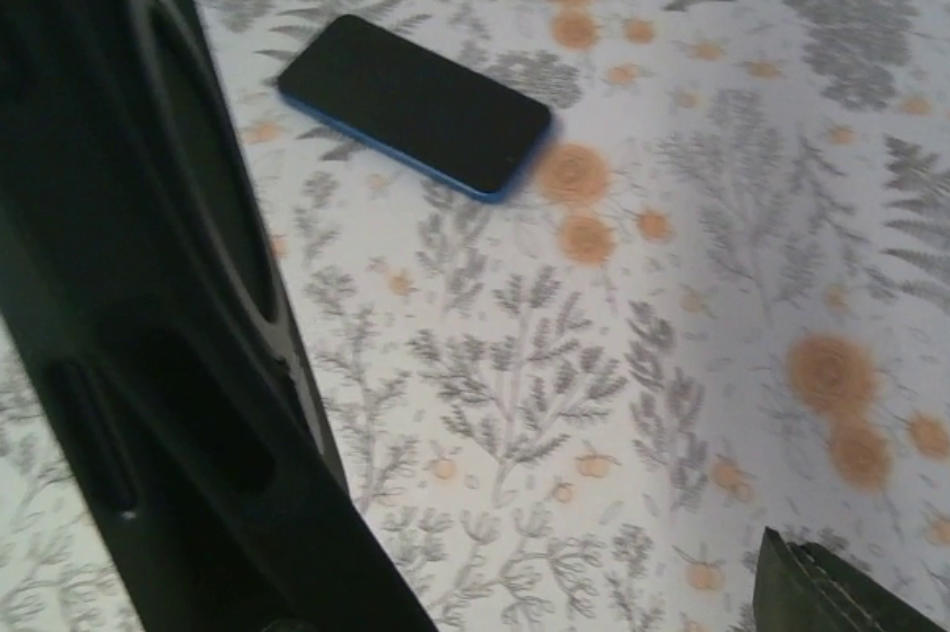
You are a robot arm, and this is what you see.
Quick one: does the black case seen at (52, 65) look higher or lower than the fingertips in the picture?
Higher
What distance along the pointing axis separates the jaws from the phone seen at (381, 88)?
32.4 cm
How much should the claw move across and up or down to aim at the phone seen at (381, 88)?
Left: 10.9 cm, up: 4.1 cm
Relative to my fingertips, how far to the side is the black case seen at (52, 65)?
Left: 4.6 cm
